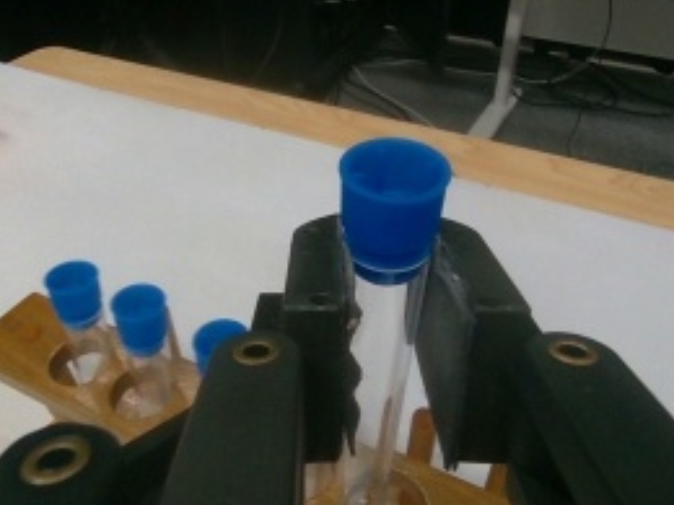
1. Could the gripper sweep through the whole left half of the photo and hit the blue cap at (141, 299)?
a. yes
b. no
a.
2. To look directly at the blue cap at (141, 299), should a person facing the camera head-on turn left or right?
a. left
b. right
b.
